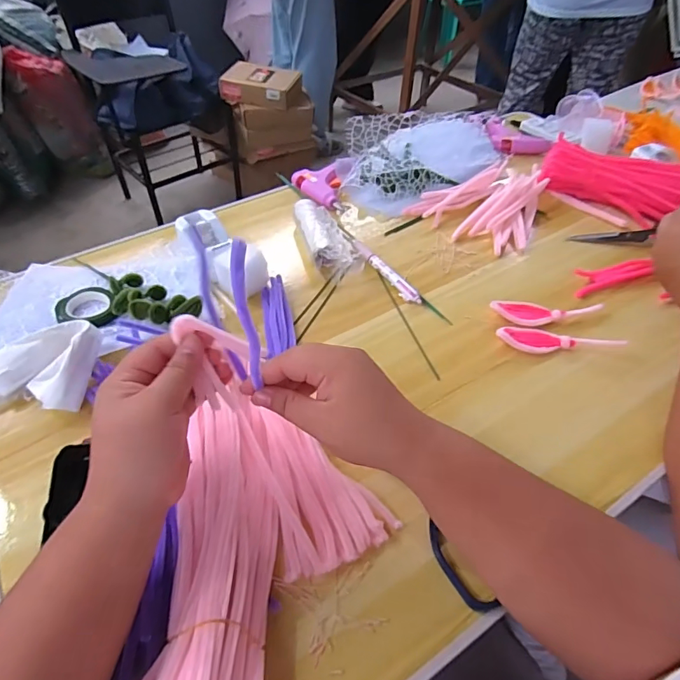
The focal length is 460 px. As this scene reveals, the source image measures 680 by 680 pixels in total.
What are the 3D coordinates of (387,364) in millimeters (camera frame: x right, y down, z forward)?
(48, 25, 478)

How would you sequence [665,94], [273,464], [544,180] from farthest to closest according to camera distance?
[665,94] > [544,180] > [273,464]

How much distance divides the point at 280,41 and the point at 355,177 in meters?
1.742

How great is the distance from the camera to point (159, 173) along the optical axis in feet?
6.385

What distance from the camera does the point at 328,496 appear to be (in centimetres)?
36.5

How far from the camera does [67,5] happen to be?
1.463 metres

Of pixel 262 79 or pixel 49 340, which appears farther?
pixel 262 79

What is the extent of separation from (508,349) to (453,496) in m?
0.226

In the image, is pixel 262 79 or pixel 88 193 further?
pixel 88 193

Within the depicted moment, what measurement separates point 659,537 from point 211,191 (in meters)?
2.087

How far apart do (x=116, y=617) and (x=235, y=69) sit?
1848 millimetres

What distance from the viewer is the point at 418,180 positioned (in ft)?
2.217

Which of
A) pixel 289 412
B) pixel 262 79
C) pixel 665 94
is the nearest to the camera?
pixel 289 412

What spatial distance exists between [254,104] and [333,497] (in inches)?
65.39

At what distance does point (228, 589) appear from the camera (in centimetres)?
29.3

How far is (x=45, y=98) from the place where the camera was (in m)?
1.856

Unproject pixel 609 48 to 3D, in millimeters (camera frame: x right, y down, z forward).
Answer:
(844, -915, 1486)

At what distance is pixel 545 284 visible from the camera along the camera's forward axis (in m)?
0.557

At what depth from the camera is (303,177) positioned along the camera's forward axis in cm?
69.8

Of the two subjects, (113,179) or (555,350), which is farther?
(113,179)

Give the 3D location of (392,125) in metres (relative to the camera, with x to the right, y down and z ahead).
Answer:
(0.076, -0.310, 0.673)

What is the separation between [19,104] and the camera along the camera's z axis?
5.912 feet

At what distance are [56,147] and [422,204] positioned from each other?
1.974 m
